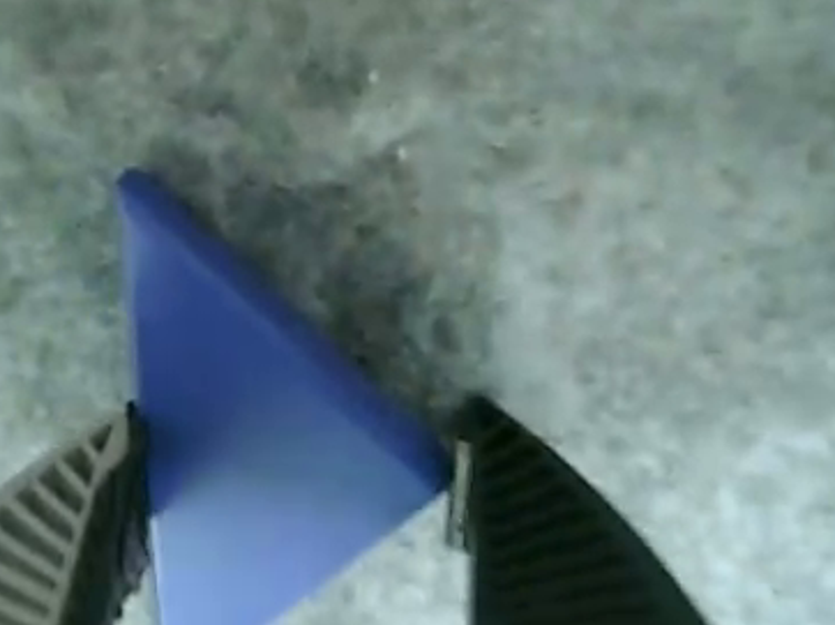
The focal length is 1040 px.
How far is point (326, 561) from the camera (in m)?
0.118
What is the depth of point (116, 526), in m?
0.104
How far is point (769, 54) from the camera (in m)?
0.106
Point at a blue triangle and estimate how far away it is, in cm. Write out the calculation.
Position in the image: (287, 467)
Endpoints: (148, 432), (396, 408)
Size in the image = sqrt((396 - 148)^2 + (432 - 408)^2) = 249 px
Physical size: about 2.7 cm
Depth = focal length * physical size / size in the image = 1040 * 2.7 / 249 = 11.3 cm
